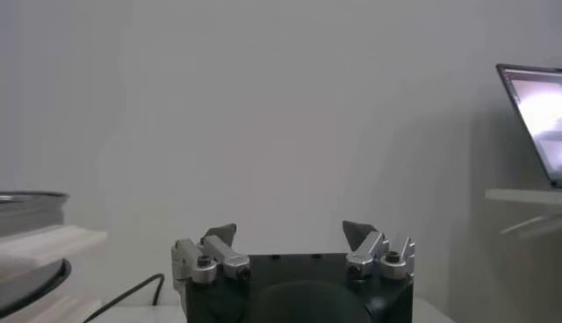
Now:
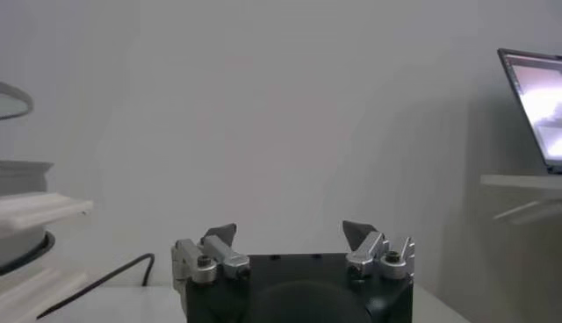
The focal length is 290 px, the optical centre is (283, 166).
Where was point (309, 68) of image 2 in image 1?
[311, 88]
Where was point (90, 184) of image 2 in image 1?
[102, 206]
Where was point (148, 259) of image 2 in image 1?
[158, 279]
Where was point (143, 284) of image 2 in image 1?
[153, 304]
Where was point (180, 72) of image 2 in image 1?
[187, 96]
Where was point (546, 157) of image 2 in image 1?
[549, 171]
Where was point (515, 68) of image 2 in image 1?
[514, 82]
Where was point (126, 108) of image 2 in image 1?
[136, 132]
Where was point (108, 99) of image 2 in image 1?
[119, 124]
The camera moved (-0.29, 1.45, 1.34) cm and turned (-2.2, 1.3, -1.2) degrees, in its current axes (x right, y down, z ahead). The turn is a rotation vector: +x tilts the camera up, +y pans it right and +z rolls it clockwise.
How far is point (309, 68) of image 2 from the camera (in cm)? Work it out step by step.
Same point in image 1: (311, 88)
Lens distortion: small
Corrected for the turn = (311, 88) rotated by (2.2, -1.3, 1.2) degrees = (306, 77)
Shift in y = 77 − 68 = 9 px, too small to triangulate
Depth ≈ 57.8 cm
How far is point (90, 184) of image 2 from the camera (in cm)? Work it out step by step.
Same point in image 1: (102, 206)
Lens distortion: small
Corrected for the turn = (102, 206) rotated by (2.2, -1.3, 1.2) degrees = (93, 191)
Shift in y = 191 − 184 = 7 px, too small to triangulate
Depth ≈ 49.7 cm
